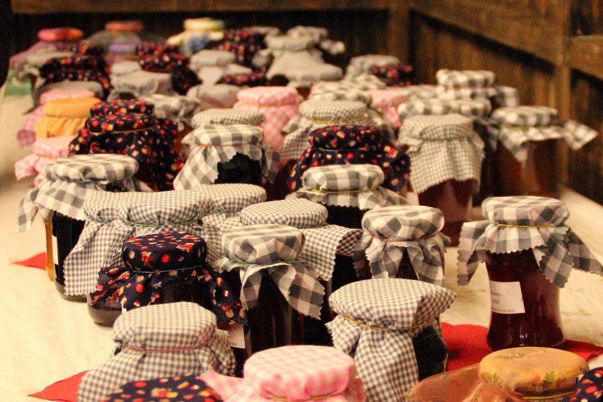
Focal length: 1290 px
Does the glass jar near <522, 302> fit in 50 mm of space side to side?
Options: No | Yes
No
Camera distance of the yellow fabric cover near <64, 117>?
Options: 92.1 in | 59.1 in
59.1 in
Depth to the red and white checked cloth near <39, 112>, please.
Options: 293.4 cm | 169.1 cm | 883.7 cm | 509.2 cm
169.1 cm
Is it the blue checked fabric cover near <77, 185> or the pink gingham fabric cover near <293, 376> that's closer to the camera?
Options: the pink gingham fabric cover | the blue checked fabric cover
the pink gingham fabric cover
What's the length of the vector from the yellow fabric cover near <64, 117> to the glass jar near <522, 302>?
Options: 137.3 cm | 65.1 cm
65.1 cm
